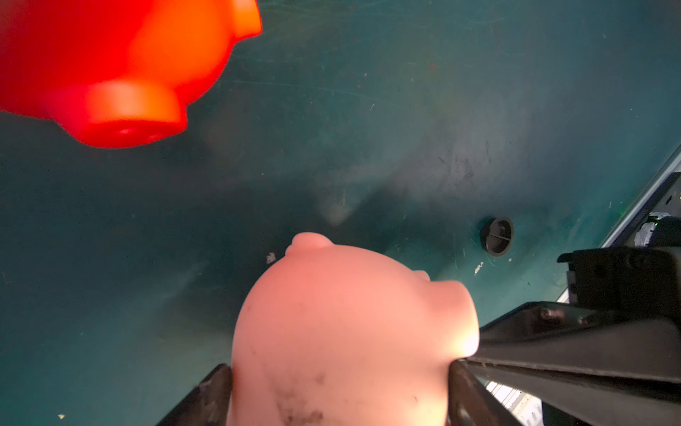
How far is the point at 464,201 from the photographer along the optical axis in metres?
0.198

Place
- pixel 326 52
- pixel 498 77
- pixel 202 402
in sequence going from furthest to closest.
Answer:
pixel 498 77
pixel 326 52
pixel 202 402

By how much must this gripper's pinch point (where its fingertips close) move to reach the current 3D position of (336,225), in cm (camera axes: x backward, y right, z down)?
(-6.5, -0.1, -4.7)

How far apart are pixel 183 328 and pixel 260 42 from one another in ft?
0.507

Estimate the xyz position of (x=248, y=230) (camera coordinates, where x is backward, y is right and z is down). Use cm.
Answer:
(-14.1, -5.3, 0.6)

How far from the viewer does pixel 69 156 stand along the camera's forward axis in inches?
4.23

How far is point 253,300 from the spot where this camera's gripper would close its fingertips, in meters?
0.039

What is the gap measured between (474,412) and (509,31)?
239 mm

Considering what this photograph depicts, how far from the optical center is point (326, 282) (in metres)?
0.089

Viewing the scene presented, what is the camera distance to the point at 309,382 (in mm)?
80

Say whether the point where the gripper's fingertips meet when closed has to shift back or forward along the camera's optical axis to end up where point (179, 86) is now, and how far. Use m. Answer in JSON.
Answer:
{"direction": "back", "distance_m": 0.024}

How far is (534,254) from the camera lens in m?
0.245

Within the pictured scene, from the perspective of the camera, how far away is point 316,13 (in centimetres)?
13.3

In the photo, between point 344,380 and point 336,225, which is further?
point 336,225

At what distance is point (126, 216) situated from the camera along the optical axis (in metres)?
0.119

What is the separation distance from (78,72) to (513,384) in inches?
7.24

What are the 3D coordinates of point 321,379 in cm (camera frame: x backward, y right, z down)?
(-8.0, -0.5, 5.0)

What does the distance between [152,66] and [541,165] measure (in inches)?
11.42

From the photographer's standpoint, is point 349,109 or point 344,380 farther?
point 349,109

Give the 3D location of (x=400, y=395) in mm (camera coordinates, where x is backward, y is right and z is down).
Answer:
(-79, 21, 55)

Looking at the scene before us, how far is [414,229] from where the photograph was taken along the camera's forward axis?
18.4 centimetres

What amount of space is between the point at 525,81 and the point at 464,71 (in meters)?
0.068

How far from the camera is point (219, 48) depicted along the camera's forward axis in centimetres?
7.5

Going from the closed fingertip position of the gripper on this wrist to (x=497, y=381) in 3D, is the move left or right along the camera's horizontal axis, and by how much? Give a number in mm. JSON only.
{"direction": "right", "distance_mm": 76}

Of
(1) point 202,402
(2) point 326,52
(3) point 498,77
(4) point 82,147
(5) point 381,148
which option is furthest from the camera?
(3) point 498,77

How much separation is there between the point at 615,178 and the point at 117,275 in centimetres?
46.5
